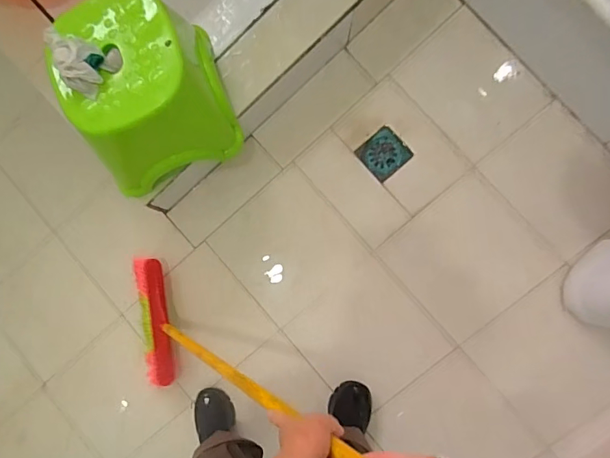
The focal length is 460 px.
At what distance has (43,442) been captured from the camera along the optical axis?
1.116 meters

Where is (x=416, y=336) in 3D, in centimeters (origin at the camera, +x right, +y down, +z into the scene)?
(26.7, 27.1, 117.4)

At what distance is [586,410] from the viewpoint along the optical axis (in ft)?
3.764

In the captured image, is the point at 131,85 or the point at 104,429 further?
the point at 104,429

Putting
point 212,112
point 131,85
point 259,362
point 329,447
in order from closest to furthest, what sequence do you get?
point 329,447 → point 131,85 → point 212,112 → point 259,362

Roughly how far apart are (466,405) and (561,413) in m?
0.210

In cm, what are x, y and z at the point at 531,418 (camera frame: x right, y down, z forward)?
(52.8, 45.8, 115.1)

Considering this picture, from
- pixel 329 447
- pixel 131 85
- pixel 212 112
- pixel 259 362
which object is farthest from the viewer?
pixel 259 362

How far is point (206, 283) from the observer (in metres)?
1.149

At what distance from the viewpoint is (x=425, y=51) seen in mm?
1210

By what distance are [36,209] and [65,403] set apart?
54.4 centimetres

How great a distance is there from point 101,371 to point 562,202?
4.048 ft

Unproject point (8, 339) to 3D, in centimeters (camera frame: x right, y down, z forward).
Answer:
(-84.6, 31.4, 116.1)

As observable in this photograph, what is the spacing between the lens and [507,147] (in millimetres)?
1211

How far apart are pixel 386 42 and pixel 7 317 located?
49.33 inches

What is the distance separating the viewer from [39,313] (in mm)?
1179

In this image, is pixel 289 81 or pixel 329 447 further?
pixel 289 81

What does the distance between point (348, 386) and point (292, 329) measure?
193mm

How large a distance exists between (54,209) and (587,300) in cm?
131.0

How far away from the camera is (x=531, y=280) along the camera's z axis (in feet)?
3.868

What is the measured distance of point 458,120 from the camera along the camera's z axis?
1208 millimetres

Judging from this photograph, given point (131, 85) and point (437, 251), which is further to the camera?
point (437, 251)

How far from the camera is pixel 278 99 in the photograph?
1197mm
